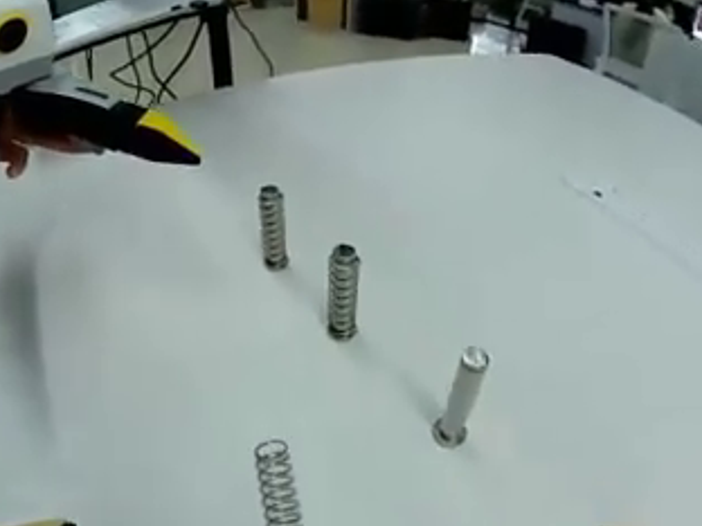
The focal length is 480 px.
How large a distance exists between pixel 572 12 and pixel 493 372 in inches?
193.33

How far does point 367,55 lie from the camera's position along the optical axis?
3917 millimetres

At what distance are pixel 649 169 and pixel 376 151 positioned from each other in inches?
13.87

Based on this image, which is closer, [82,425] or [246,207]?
[82,425]

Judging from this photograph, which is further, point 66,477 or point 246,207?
point 246,207

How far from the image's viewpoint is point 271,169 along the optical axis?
0.437 m

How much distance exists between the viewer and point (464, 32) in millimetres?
4640

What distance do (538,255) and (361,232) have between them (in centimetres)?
13.6

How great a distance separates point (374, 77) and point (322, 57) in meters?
3.409

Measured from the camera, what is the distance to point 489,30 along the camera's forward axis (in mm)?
4743

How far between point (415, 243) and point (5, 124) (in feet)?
1.008

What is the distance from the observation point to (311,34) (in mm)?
4553

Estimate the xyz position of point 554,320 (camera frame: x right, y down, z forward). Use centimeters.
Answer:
(13.2, 3.4, 28.8)

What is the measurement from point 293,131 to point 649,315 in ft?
1.302

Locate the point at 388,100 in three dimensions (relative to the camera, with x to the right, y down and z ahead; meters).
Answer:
(0.051, -0.220, 0.613)

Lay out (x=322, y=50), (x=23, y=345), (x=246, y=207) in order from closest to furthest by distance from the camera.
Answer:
(x=23, y=345) < (x=246, y=207) < (x=322, y=50)

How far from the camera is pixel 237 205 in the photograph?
0.384 metres

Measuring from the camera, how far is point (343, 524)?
0.593 ft

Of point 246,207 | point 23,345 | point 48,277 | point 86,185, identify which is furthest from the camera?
point 86,185

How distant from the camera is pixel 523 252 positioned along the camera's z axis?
34.3 centimetres

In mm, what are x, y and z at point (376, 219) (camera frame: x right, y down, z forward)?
(20, -34, 370)

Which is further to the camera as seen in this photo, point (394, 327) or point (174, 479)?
point (394, 327)

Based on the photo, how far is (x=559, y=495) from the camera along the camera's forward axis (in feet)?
0.627
